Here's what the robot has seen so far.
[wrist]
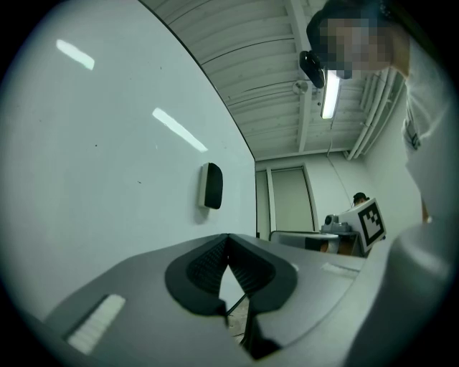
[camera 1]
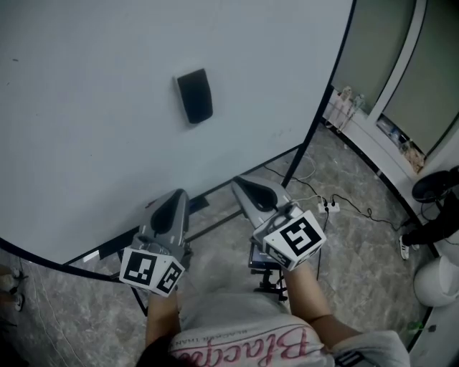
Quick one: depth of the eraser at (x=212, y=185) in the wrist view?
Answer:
9.9 inches
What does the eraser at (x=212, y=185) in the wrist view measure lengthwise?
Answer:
4.3 inches
